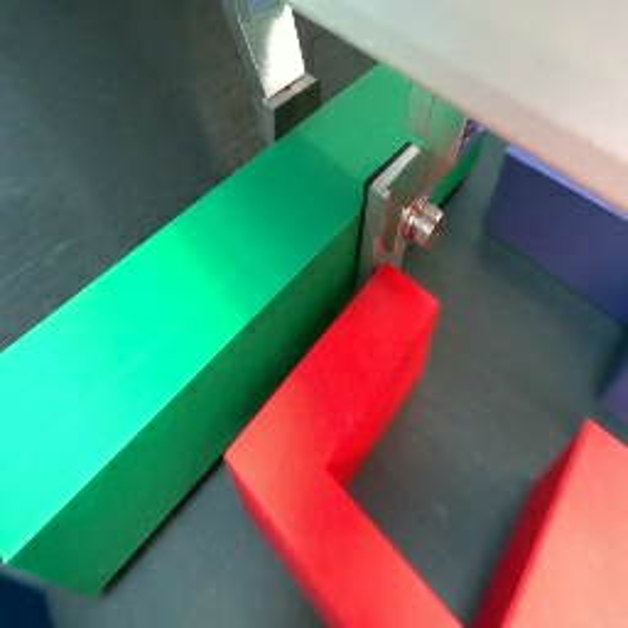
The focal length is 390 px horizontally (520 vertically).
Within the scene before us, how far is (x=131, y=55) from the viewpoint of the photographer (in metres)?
0.22

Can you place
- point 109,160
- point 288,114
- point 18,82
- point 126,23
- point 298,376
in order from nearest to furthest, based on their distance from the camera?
point 298,376, point 288,114, point 109,160, point 18,82, point 126,23

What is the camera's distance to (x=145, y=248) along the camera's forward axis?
12.2cm

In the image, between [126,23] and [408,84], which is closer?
[408,84]

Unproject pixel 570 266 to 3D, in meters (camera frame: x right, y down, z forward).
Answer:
(0.103, -0.015, 0.149)

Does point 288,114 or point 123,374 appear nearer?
point 123,374

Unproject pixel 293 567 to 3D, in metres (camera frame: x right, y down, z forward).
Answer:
(-0.003, 0.049, 0.099)

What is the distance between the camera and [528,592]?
3.06 inches

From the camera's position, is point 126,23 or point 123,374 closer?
point 123,374

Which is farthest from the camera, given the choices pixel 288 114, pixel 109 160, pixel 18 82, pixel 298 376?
pixel 18 82

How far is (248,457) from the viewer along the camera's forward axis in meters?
0.09

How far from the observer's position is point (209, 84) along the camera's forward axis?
0.669 feet

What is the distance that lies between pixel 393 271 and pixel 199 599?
9.6 cm

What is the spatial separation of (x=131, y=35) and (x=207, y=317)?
200 millimetres

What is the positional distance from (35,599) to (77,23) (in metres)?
0.26

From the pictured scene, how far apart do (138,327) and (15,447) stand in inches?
1.40

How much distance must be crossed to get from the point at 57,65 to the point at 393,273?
22.0 centimetres

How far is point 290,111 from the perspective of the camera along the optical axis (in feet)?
0.49

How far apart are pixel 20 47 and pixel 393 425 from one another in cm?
27.7

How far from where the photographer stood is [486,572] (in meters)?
0.11

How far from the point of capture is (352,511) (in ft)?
0.28

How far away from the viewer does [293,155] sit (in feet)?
0.47

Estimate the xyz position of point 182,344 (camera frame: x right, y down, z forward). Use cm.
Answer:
(-3.4, 0.6, 10.6)
